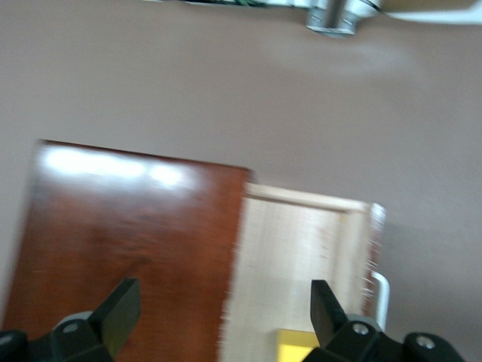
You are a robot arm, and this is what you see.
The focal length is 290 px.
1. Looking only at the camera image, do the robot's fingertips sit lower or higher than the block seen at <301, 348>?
higher
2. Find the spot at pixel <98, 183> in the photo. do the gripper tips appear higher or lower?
lower
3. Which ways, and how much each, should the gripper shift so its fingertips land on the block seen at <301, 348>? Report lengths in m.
right: 0.078 m, down: 0.142 m and forward: 0.160 m
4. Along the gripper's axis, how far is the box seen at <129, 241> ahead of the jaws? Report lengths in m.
around 0.152 m
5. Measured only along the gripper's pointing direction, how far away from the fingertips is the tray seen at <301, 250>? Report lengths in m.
around 0.222 m
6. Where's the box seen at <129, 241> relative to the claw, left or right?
left
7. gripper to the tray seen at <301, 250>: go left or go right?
right
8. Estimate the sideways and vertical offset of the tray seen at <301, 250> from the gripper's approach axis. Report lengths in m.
right: 0.088 m and down: 0.045 m
